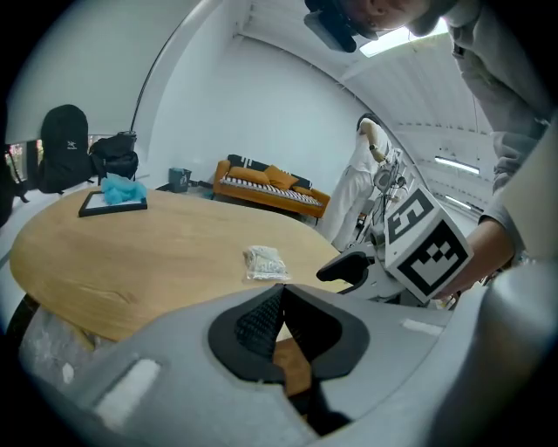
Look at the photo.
Operator: What's the as-the-crow-flies distance from pixel (x=258, y=175) to pixel (x=221, y=274)?
A: 1640 millimeters
B: 919 millimeters
Robot: A
Operator: What's the as-the-crow-flies distance from pixel (x=209, y=280) to pixel (x=231, y=175)?
A: 1582 millimeters
B: 3367 millimeters
Robot: A
Operator: What's the as-the-crow-flies distance from pixel (x=177, y=127) to pixel (x=165, y=219)?
A: 951 millimeters
B: 1624 millimeters
Robot: B
Operator: I want to know how far pixel (x=165, y=219) is from the camera.
A: 282 millimeters
B: 1002 millimeters
C: 531 millimeters
D: 1889 millimeters
Robot: A
Operator: how much farther is pixel (x=231, y=175) compared to pixel (x=209, y=280)
A: 706 millimeters
B: 2562 millimeters
C: 1345 millimeters
Robot: C
Operator: Which is the closer of the two, pixel (x=221, y=274) or pixel (x=258, y=175)?
A: pixel (x=258, y=175)
B: pixel (x=221, y=274)
Robot: B
Operator: Is pixel (x=316, y=204) farther from the camera than pixel (x=177, y=127), or is it the other way around?
A: pixel (x=316, y=204)
B: pixel (x=177, y=127)
Robot: A
